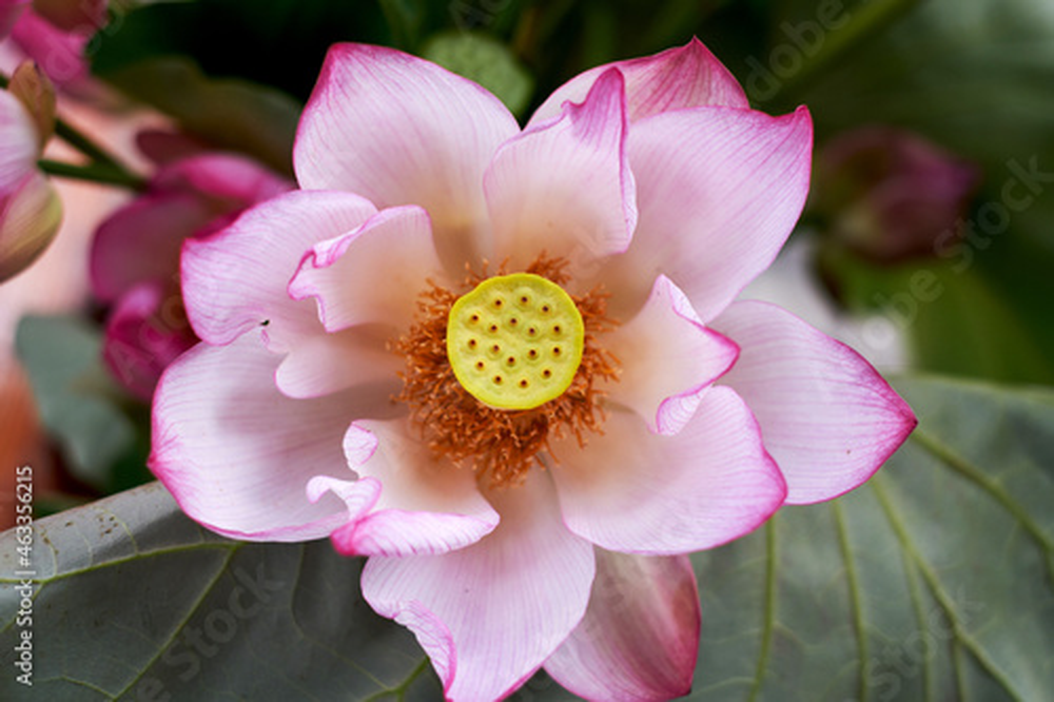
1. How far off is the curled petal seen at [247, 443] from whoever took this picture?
around 29.7 centimeters
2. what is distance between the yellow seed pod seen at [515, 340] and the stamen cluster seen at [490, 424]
around 2.1 centimeters
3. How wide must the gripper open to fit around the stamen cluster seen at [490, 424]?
around 4.6 centimeters
